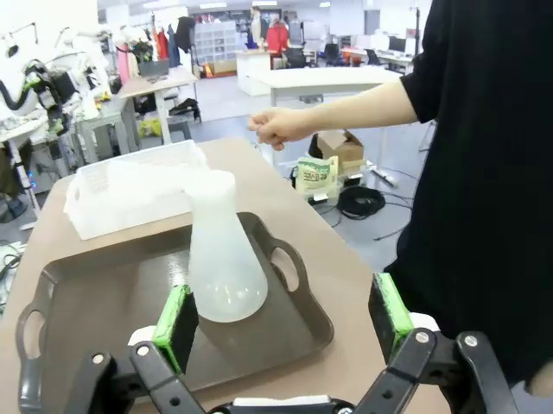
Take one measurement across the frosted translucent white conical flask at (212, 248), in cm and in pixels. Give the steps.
True span ~ 6.7 cm
Edge pixels: (190, 256), (247, 237)
Span in pixels = sqrt((247 - 190)**2 + (256 - 237)**2) = 60 px
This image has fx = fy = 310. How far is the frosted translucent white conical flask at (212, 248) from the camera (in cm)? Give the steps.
Depth = focal length * true span / span in pixels = 310 * 6.7 / 60 = 34.6 cm
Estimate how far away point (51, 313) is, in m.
0.362
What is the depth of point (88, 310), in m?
0.373
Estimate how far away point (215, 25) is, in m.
5.247
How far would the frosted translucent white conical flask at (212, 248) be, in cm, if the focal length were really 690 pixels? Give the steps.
Depth = focal length * true span / span in pixels = 690 * 6.7 / 60 = 77.0 cm
